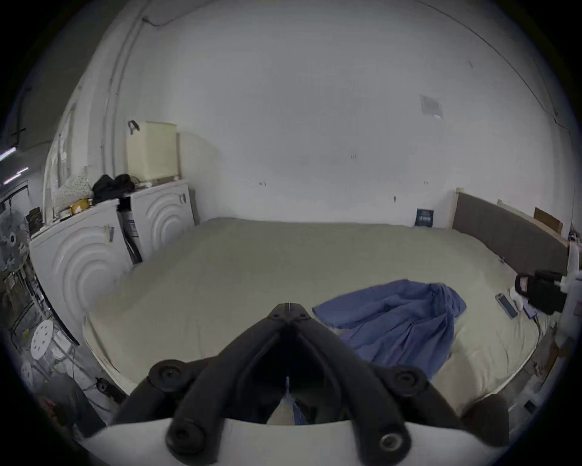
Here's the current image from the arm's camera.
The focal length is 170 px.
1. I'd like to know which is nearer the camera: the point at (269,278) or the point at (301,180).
point at (269,278)
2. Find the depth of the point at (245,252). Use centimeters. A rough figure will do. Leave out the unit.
76
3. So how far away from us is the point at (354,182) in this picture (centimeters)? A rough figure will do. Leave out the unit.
112
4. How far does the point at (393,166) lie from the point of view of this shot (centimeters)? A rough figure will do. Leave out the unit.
103
